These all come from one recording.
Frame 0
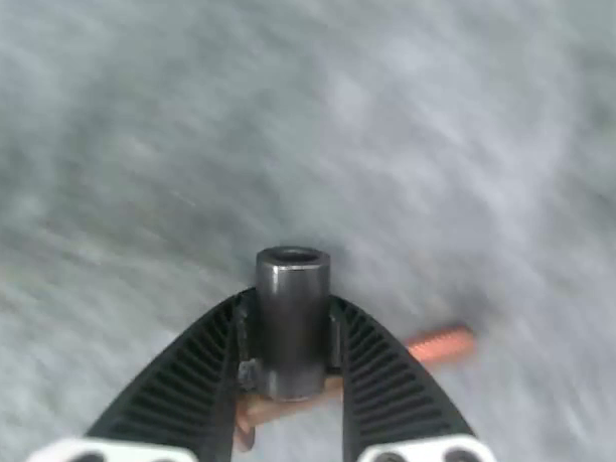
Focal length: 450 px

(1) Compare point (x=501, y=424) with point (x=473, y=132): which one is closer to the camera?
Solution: Point (x=473, y=132) is the nearer one.
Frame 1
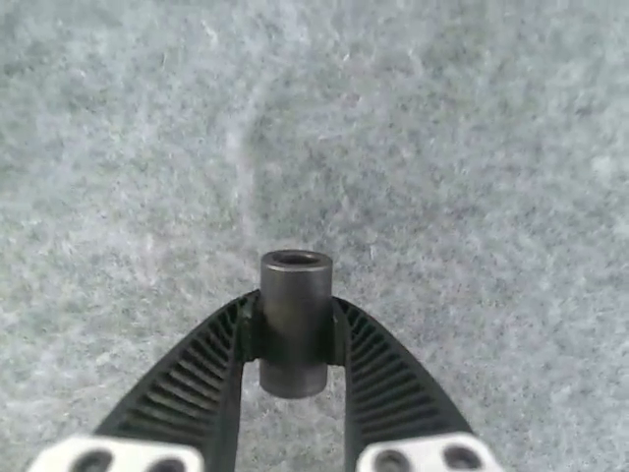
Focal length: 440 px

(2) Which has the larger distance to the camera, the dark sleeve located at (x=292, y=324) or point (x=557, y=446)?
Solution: It would be point (x=557, y=446).
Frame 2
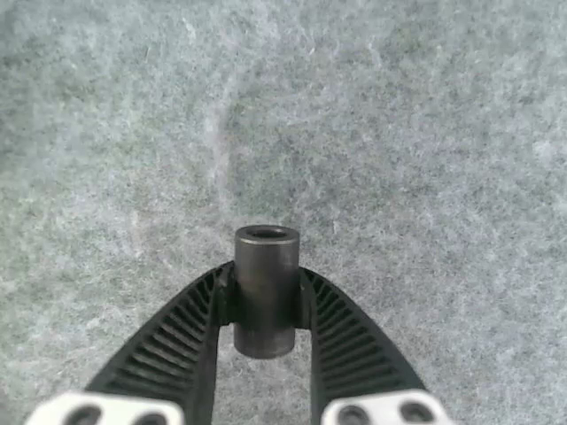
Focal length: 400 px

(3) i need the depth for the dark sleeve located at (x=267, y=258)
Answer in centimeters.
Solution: Maybe 11.6 centimetres.
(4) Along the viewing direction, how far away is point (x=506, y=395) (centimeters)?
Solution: Roughly 16.6 centimetres from the viewpoint.
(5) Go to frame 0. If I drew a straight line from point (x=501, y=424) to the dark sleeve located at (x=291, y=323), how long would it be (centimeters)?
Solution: Approximately 7.4 centimetres.
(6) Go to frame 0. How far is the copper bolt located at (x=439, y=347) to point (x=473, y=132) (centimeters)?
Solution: That's roughly 5.8 centimetres.
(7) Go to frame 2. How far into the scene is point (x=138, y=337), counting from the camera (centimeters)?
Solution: Roughly 9.3 centimetres from the viewpoint.
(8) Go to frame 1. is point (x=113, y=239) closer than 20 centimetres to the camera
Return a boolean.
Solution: True
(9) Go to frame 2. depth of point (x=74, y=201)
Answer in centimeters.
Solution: It's about 15.7 centimetres away.
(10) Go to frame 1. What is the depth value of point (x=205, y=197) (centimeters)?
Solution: Looks like 15.8 centimetres.
